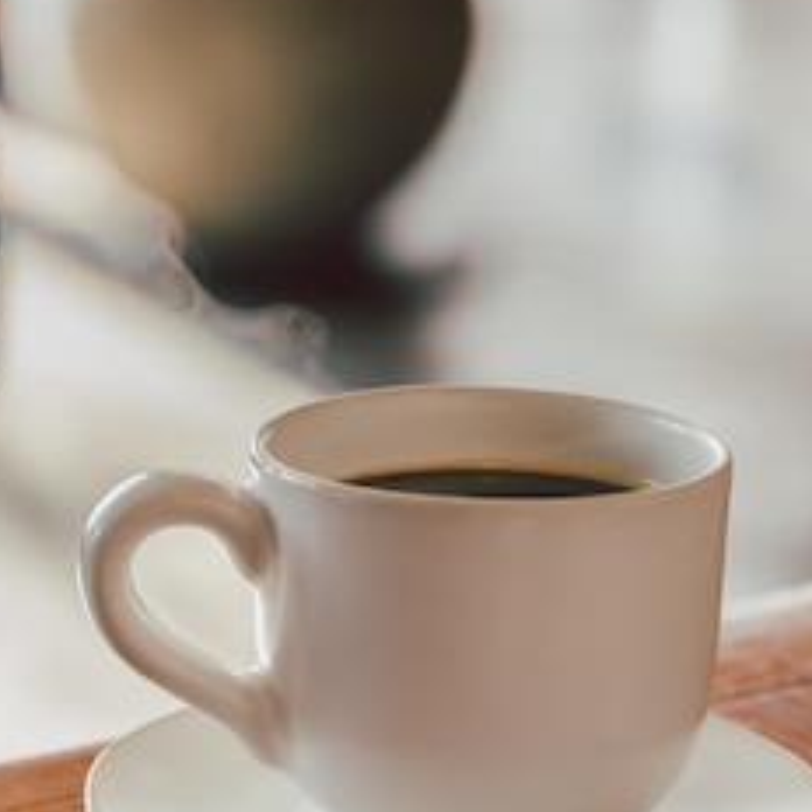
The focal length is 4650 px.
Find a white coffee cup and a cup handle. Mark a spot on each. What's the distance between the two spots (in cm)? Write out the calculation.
White coffee cup: pixel (449, 617), depth ≈ 87.8 cm
Cup handle: pixel (152, 631), depth ≈ 91.2 cm
Gap across the image ≈ 5.8 cm
Depth gap = 91.2 − 87.8 = 3.4 cm
Straight-line distance = √(gap across the image² + depth gap²) = √(5.8² + 3.4²) = 6.7 cm
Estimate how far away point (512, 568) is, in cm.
87.5
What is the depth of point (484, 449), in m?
0.945
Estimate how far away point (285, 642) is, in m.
0.899
